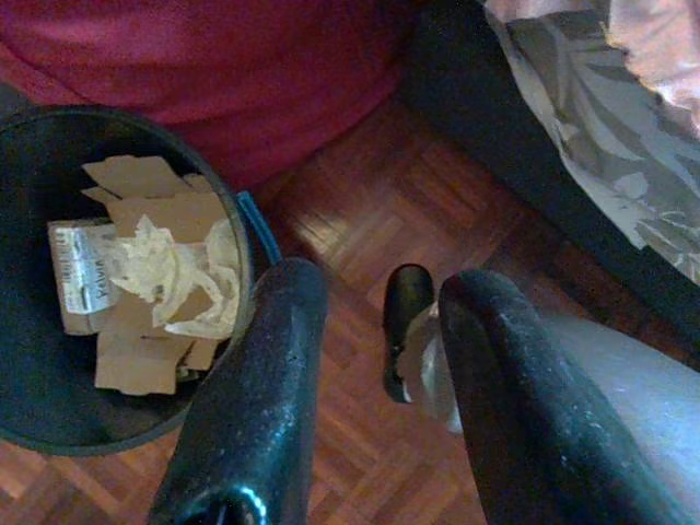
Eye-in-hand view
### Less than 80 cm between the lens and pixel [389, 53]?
Yes

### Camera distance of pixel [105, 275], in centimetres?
52.9

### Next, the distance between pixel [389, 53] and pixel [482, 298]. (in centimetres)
54.3

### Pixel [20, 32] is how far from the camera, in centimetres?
26.4

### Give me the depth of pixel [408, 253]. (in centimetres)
64.5

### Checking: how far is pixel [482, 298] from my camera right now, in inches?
3.3

